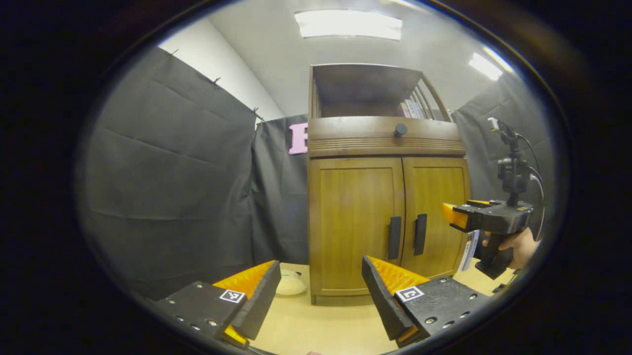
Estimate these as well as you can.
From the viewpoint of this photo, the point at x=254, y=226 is 1.17 meters away.
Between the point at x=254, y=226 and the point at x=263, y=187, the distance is 0.39 meters.
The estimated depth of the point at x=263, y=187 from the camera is 1.29 meters.
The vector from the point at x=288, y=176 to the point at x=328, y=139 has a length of 0.94 meters.
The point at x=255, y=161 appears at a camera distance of 1.35 meters.
